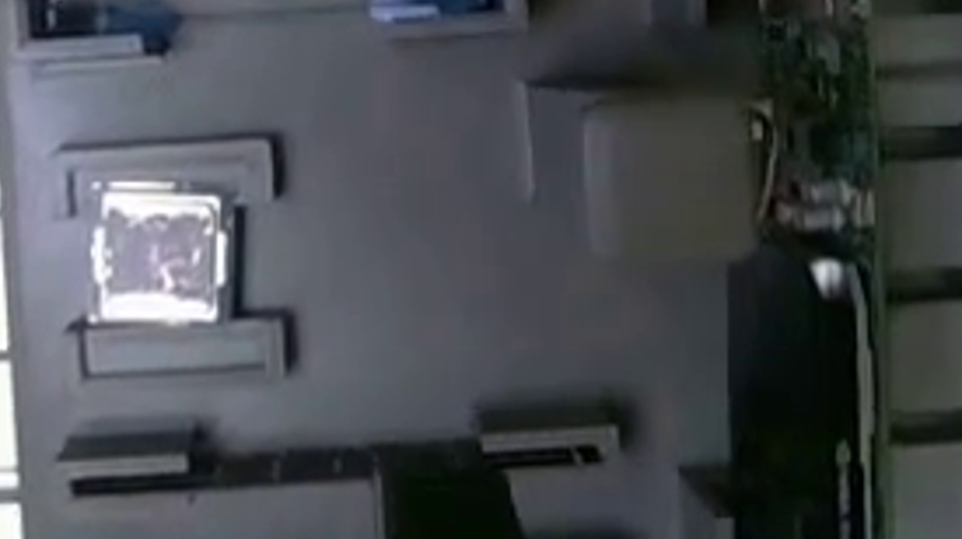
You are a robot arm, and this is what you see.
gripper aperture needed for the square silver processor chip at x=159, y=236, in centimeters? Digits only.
3.5
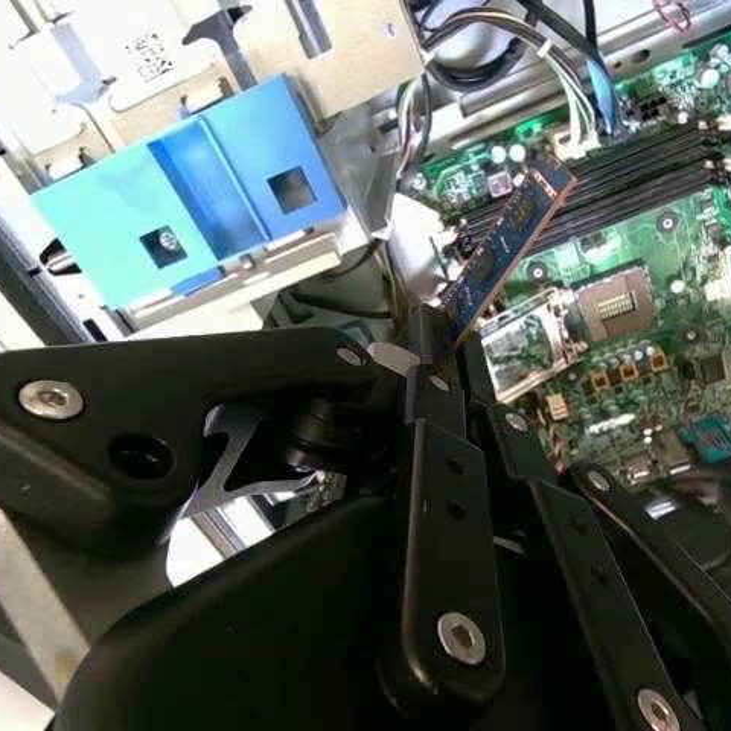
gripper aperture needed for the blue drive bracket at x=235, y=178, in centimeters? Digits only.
3.8
